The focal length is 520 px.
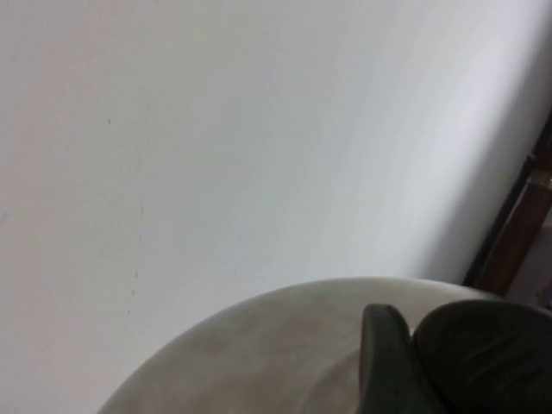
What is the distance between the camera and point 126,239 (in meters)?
0.463

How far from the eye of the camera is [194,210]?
0.508 m

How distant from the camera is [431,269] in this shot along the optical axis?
1.172m

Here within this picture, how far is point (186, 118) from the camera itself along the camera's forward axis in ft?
1.477

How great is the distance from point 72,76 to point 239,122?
17.3 cm

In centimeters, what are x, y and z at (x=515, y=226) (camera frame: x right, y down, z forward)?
(71.1, 3.7, 154.0)

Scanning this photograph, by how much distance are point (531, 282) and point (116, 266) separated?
4.715 ft

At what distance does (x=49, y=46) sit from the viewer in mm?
342

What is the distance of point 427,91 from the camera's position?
0.763 m

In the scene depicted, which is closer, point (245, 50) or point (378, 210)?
point (245, 50)

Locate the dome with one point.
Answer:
(259,354)

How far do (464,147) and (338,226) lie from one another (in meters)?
0.377

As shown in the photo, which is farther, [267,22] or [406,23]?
[406,23]

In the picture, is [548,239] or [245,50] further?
[548,239]

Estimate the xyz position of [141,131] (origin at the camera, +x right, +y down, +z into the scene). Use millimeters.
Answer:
(-107, -67, 423)

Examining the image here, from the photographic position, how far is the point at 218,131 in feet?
1.591

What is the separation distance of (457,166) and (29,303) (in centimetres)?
81.4

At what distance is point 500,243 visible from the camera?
1.580 metres
